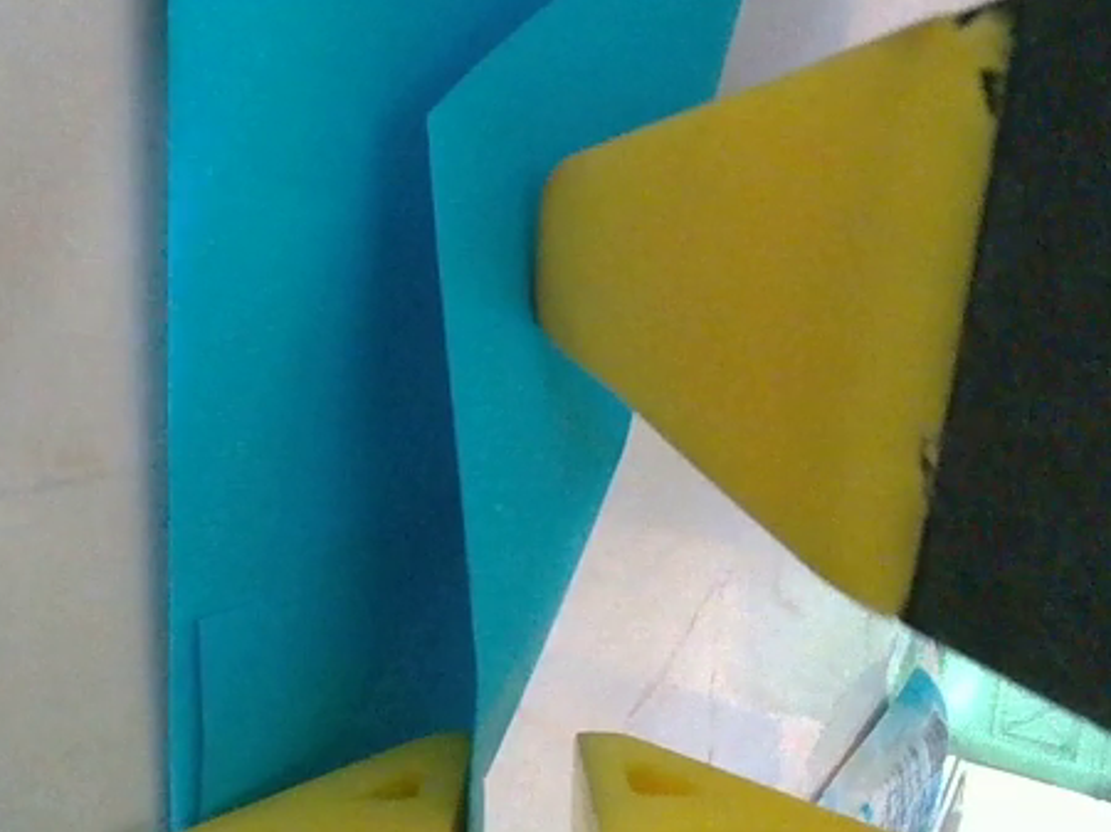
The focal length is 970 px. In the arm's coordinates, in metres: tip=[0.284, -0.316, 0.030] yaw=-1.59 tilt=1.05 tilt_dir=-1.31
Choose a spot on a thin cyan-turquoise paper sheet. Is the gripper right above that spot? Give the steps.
Thin cyan-turquoise paper sheet: at (304, 322)
Where the gripper would land: (413, 747)
Error right in the image ≈ -0.013 m
Error up in the image ≈ 0.045 m
Image right, in the arm's axes = (cos(yaw), sin(yaw)) = (cos(-1.59), sin(-1.59)) = (-0.019, -1.000)
Image up, in the arm's axes = (-sin(yaw), cos(yaw)) = (1.000, -0.019)
Move = error right · image right + error up · image up = -0.013 · (-0.019, -1.000) + 0.045 · (1.000, -0.019) = (0.045, 0.012) m
Target = tip + move = (0.284, -0.316) + (0.045, 0.012) = (0.329, -0.304) m
Distance to move = √(0.045² + 0.012²) = 0.047 m
Lined up (within 0.02 m)? 0.047 ≥ 0.02, so no
